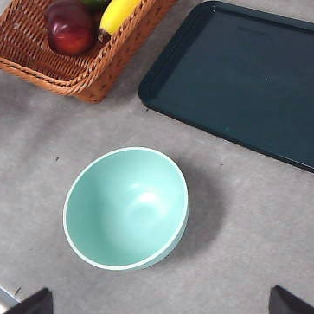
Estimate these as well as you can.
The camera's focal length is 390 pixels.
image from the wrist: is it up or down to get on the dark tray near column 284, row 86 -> up
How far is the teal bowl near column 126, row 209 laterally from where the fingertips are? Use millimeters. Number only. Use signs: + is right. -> -35
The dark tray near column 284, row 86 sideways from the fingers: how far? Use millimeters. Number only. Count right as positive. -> 129
